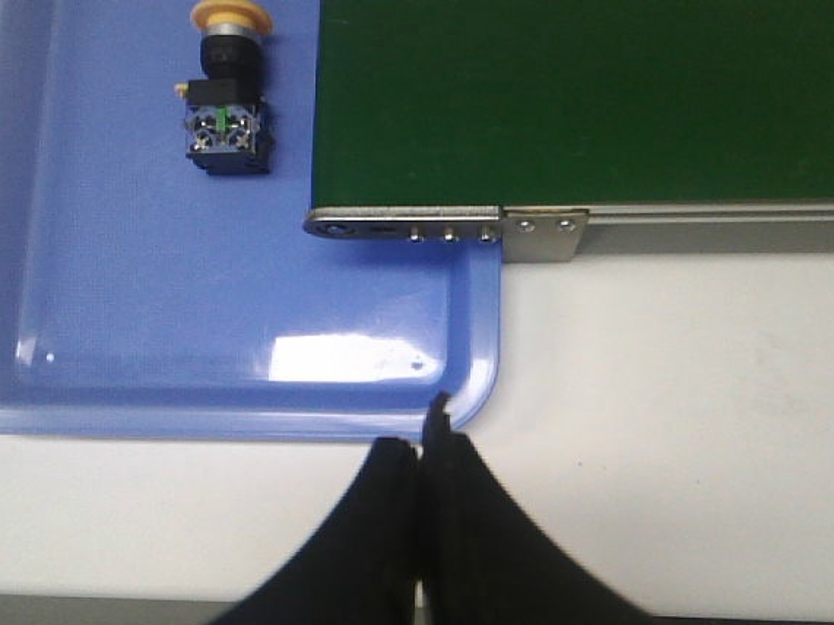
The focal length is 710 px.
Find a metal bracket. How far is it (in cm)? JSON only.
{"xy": [538, 234], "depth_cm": 29.6}
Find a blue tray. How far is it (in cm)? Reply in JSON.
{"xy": [138, 295], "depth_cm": 35.2}
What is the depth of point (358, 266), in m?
0.344
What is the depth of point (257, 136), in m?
0.337
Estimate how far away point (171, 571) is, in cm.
32.7
